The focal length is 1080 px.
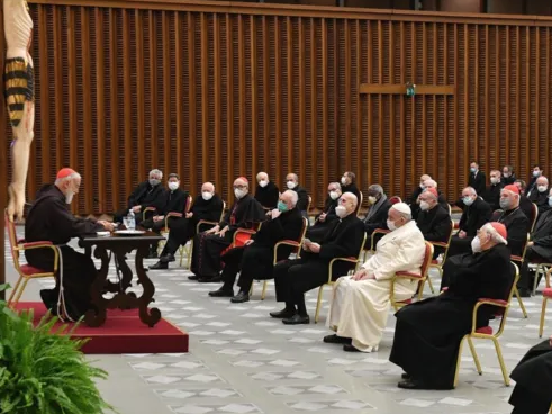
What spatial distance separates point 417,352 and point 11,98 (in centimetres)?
351

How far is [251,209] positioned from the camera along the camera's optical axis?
12.0 metres

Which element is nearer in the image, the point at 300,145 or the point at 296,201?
the point at 296,201

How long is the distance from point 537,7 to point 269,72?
713 cm

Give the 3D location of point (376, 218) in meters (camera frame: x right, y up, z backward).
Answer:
(1.25, -0.15, -13.53)

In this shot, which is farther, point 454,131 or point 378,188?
point 454,131

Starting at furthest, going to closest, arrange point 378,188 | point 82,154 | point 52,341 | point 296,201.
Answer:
1. point 82,154
2. point 378,188
3. point 296,201
4. point 52,341

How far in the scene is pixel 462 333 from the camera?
6930 mm

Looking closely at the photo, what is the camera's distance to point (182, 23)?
20.1 meters

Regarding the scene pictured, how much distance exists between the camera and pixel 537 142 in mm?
23015

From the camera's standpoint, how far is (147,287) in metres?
8.40

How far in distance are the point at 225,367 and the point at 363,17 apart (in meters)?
14.8

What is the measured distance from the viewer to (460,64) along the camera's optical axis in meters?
22.2

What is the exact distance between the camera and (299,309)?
378 inches

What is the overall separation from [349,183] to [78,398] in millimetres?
12184

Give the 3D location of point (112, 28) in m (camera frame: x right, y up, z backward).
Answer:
(-2.93, 3.21, -19.54)

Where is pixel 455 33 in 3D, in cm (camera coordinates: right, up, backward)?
(368, 356, -2214)

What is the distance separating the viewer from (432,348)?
6851 millimetres

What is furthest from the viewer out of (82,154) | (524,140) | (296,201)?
(524,140)

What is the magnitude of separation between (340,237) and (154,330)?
1.98 m

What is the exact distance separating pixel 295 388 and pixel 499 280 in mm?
1504

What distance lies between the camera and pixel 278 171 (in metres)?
20.8

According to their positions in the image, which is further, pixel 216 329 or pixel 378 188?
pixel 378 188
